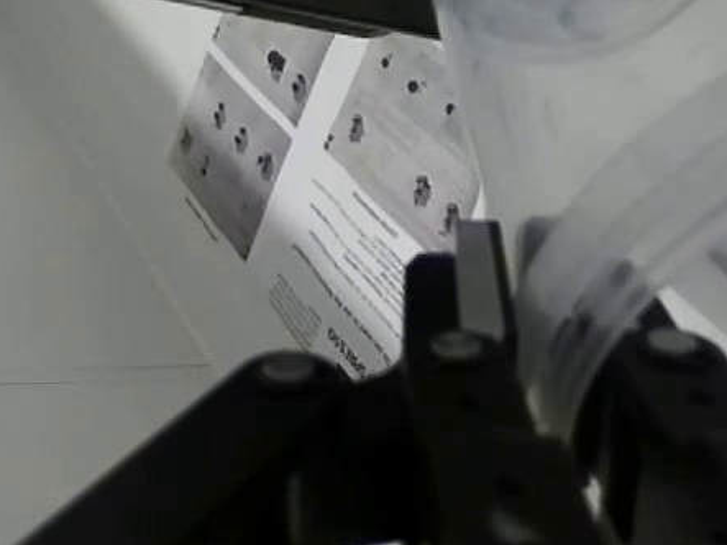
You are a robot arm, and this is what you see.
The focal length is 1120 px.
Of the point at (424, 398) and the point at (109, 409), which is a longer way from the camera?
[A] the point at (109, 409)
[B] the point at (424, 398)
[A] the point at (109, 409)
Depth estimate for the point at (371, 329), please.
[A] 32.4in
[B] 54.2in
[A] 32.4in
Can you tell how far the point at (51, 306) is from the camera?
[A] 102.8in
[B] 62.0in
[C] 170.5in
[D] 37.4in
[D] 37.4in
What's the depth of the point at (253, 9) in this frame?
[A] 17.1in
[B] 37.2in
[A] 17.1in
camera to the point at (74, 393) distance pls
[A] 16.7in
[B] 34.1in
[B] 34.1in
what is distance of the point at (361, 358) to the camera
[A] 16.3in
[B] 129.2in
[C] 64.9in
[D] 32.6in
[D] 32.6in
